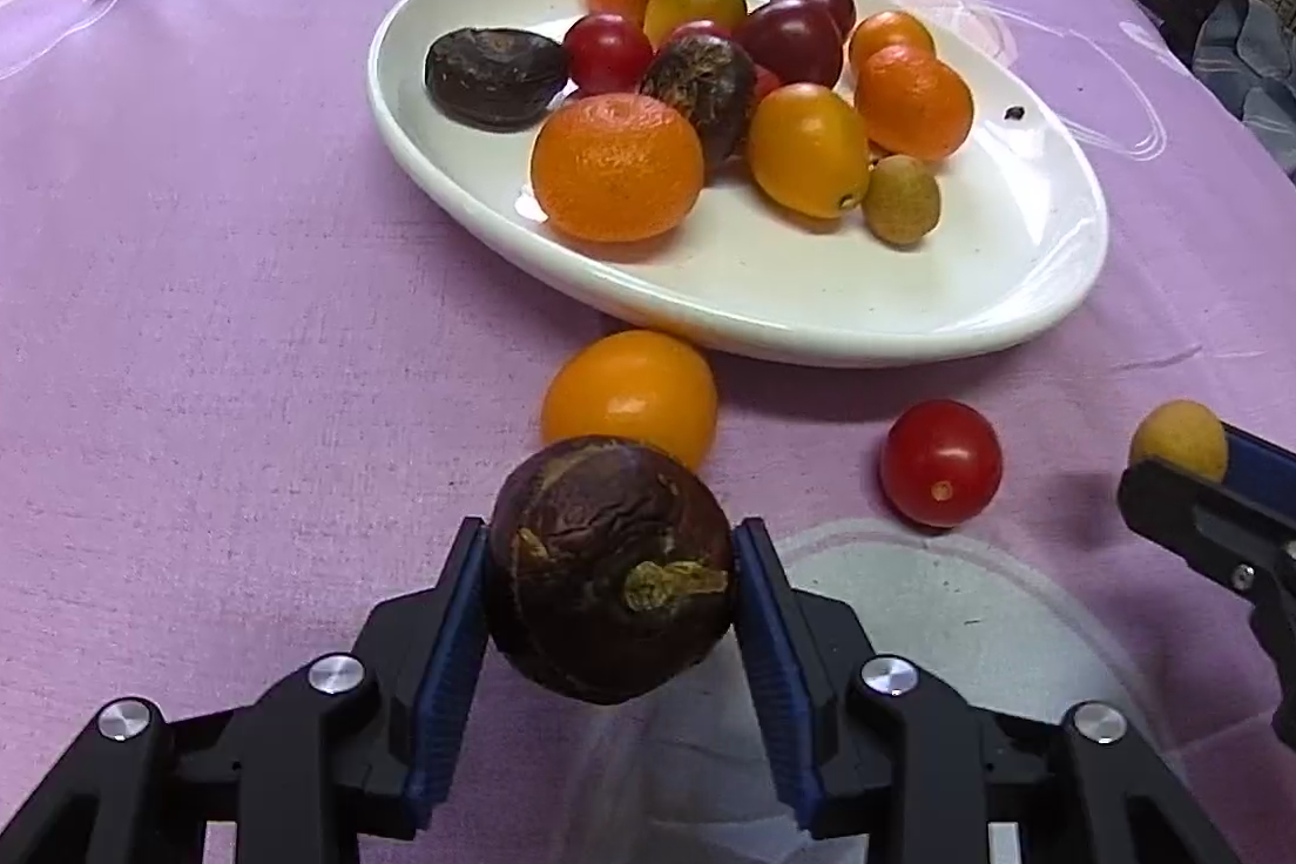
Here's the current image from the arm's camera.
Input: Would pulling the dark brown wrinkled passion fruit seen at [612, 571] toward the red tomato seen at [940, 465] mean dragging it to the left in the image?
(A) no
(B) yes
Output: A
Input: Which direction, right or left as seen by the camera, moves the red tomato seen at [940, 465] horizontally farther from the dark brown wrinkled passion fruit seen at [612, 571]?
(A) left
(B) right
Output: B
